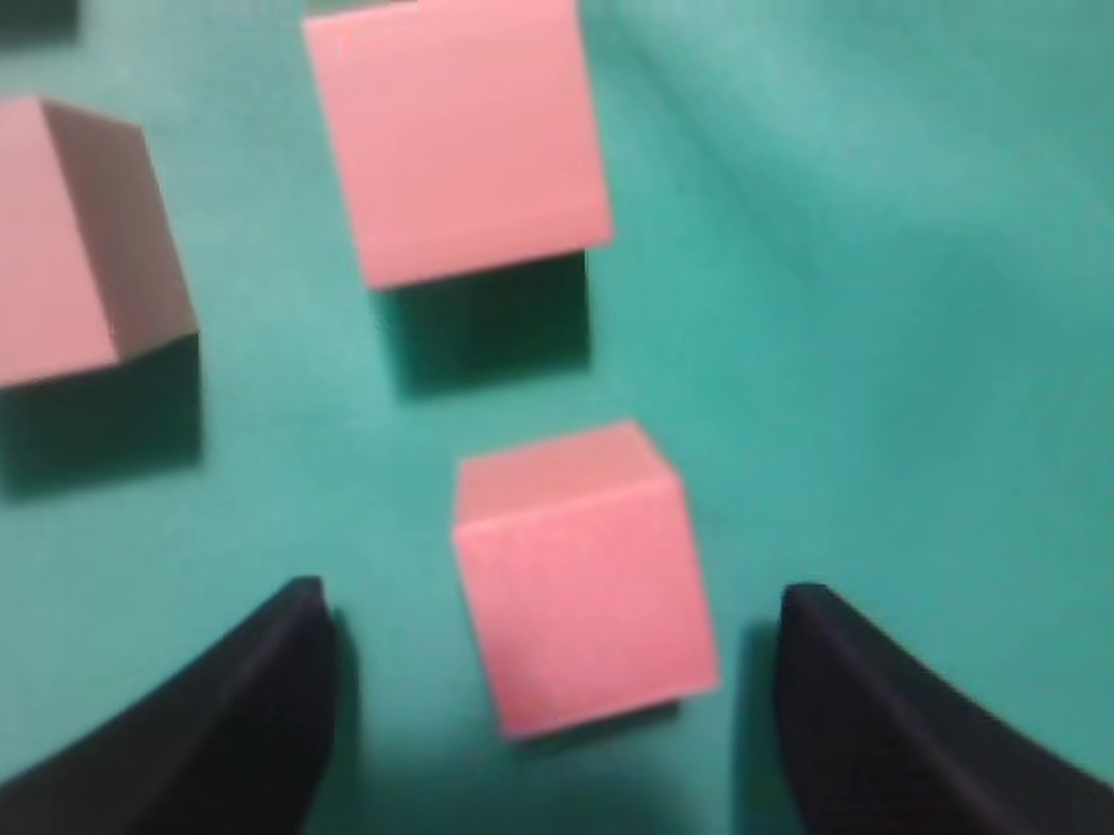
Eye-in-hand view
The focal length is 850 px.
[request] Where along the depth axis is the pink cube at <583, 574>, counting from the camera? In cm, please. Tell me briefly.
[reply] The z-distance from the camera to the pink cube at <583, 574> is 10.9 centimeters.
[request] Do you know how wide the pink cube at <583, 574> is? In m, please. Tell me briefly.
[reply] The span of the pink cube at <583, 574> from edge to edge is 0.030 meters.
